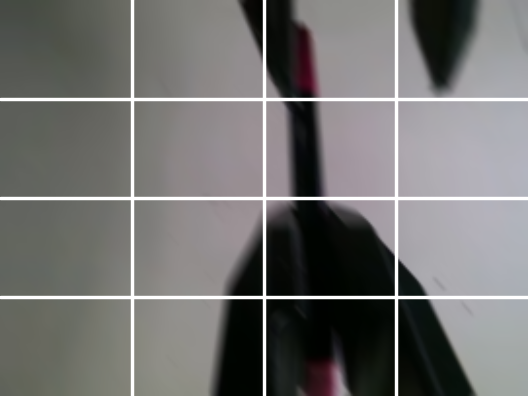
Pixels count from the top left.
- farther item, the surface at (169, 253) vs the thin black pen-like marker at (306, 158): surface at (169, 253)
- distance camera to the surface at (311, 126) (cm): 10.0
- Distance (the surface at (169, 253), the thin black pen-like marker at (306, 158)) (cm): 8.8
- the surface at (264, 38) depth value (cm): 8.9
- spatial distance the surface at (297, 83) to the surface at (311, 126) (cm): 1.4
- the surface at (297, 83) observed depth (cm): 10.1
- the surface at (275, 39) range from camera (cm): 8.9
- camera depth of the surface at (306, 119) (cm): 10.0
